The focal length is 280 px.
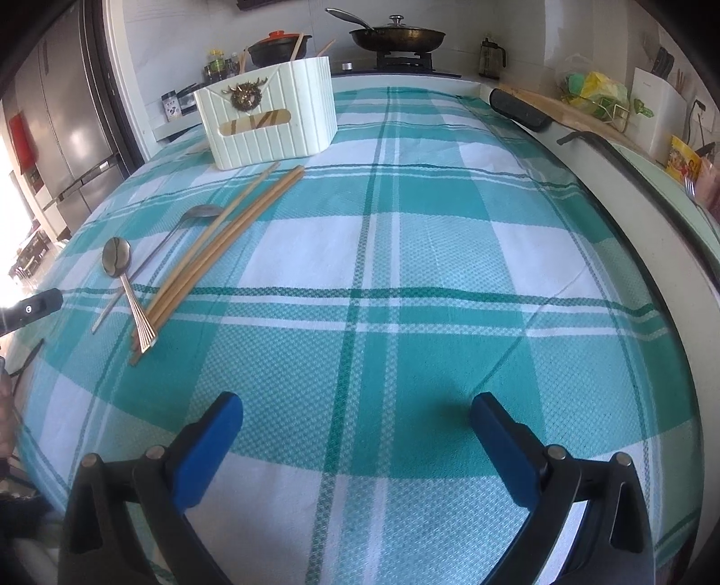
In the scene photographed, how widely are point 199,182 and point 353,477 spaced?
0.373m

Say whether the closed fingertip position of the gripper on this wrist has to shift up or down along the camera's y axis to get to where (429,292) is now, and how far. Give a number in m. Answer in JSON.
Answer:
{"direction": "up", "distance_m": 0.047}

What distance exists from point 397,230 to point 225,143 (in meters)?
0.262

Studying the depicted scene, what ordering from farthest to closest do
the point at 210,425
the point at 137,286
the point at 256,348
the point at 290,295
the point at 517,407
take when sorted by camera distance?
the point at 137,286 → the point at 290,295 → the point at 256,348 → the point at 517,407 → the point at 210,425

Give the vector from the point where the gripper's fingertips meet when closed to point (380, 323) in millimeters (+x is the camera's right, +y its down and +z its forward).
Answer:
(12, -30, 14)

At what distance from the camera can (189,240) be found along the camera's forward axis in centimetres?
21.0

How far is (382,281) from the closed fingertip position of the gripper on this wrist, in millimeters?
64

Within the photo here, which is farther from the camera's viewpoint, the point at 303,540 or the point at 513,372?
the point at 513,372

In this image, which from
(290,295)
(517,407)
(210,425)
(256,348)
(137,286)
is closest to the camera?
(210,425)

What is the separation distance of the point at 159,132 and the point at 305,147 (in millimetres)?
817

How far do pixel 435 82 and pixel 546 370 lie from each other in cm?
72.8

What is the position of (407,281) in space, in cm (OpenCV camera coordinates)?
(3.0, -1.7, 15.9)

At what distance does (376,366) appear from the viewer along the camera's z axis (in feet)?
0.423

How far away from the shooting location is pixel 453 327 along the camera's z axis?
5.43 inches

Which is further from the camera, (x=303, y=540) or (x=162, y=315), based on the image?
(x=162, y=315)

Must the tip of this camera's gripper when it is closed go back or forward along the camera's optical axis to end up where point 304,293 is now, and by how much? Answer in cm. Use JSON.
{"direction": "forward", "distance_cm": 3.1}

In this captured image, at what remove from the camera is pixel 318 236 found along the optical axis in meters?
0.193

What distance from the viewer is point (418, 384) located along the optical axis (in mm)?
122

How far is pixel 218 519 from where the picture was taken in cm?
8.5

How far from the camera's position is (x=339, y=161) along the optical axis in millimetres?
271

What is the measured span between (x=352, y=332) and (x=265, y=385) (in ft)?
0.169

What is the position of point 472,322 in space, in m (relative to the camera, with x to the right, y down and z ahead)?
(0.062, 0.006, 0.138)

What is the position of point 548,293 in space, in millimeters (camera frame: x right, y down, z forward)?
(122, -12, 144)

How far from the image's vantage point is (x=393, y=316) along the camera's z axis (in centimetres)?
14.6

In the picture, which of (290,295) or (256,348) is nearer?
(256,348)

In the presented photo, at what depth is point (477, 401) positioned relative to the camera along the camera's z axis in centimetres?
10.0

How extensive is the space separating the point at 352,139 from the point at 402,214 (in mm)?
193
